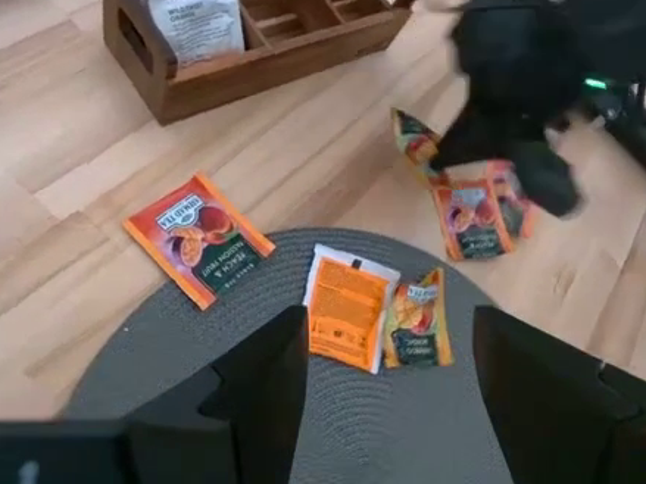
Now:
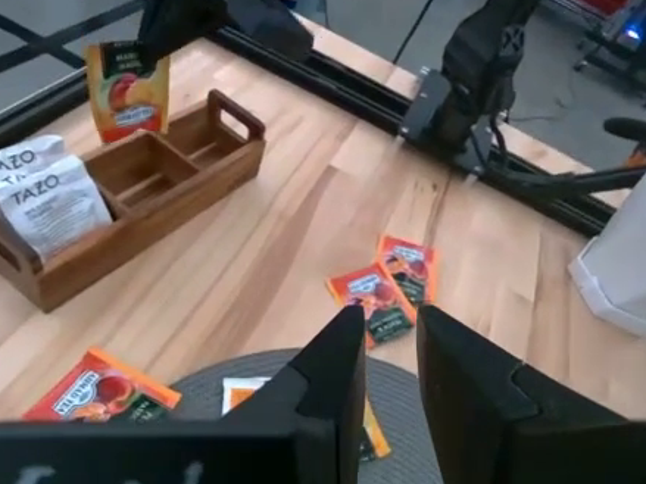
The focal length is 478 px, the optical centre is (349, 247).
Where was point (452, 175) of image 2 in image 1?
[579, 113]
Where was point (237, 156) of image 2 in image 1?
[380, 20]
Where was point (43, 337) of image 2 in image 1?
[155, 148]
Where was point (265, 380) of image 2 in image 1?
[354, 259]
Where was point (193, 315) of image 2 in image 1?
[299, 173]
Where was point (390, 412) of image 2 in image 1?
[461, 327]
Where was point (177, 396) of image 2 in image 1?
[271, 246]
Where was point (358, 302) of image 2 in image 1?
[457, 212]
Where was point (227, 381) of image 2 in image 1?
[319, 248]
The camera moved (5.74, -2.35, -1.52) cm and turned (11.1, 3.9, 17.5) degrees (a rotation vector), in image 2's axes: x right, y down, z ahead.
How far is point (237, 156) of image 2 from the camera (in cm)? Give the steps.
In image 1: (380, 20)
Lens distortion: small
Without the rotation = (380, 20) rotated by (-11.1, -3.9, -17.5) degrees = (295, 129)
Disparity in x = 295 − 237 = 58 px
Pixels from centre = 295 − 349 = -54 px
Depth = (focal length × move right − pixels from centre × move ahead) ÷ disparity = (478 × 5.74 − (-54) × (-1.52)) ÷ 58 = (2743.72 − 82.08) ÷ 58 = 2661.64 ÷ 58 = 45.9 cm
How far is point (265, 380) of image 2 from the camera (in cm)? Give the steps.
In image 1: (354, 259)
Lens distortion: small
Without the rotation = (354, 259) rotated by (-11.1, -3.9, -17.5) degrees = (339, 355)
Disparity in x = 339 − 265 = 74 px
Pixels from centre = 339 − 349 = -10 px
Depth = (focal length × move right − pixels from centre × move ahead) ÷ disparity = (478 × 5.74 − (-10) × (-1.52)) ÷ 74 = (2743.72 − 15.2) ÷ 74 = 2728.52 ÷ 74 = 36.9 cm
